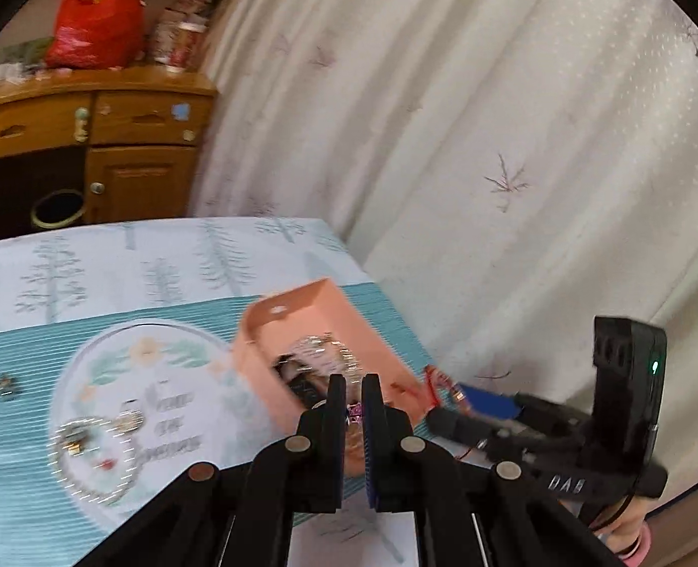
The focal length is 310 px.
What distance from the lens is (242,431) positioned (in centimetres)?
22.3

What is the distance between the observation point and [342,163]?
0.518 meters

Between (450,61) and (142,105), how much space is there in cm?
71.6

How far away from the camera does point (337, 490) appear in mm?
64

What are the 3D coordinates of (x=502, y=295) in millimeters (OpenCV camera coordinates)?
(192, 12, 353)

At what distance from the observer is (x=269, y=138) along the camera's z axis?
0.563 meters

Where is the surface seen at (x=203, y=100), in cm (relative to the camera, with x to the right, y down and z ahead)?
(-39.2, -50.6, 67.0)

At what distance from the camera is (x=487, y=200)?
0.322m

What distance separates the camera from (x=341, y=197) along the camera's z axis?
52.4 cm

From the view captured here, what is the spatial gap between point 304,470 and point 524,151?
0.353 meters

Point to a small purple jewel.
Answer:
(354, 412)

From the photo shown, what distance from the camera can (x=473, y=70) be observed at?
0.316m

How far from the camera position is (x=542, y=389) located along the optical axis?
30.0 cm

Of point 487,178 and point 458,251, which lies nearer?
point 487,178

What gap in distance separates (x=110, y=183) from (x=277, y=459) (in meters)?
0.938

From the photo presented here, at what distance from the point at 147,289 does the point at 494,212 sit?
15.10 inches

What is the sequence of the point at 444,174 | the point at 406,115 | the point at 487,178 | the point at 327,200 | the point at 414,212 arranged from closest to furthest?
the point at 487,178 < the point at 444,174 < the point at 414,212 < the point at 406,115 < the point at 327,200

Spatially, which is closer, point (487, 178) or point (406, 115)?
point (487, 178)
